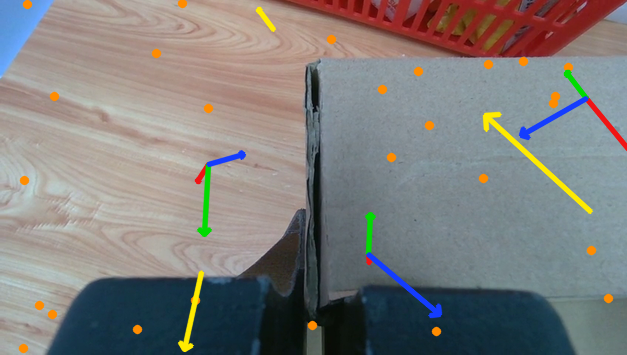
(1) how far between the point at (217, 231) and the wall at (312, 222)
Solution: 206 mm.
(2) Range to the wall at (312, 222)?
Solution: 67 mm.
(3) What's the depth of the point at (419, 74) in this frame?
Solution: 77 mm.
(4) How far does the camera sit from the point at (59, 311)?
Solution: 236 mm.
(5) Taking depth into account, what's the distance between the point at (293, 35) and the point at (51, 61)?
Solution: 234 mm.
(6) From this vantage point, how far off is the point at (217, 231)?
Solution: 254 mm.
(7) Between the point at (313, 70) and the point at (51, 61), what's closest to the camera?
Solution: The point at (313, 70).
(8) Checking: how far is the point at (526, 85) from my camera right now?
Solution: 76 mm.
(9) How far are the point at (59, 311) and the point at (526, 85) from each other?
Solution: 316 mm.
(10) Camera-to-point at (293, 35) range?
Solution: 311 mm.
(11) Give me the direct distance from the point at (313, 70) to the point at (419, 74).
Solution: 26 mm.
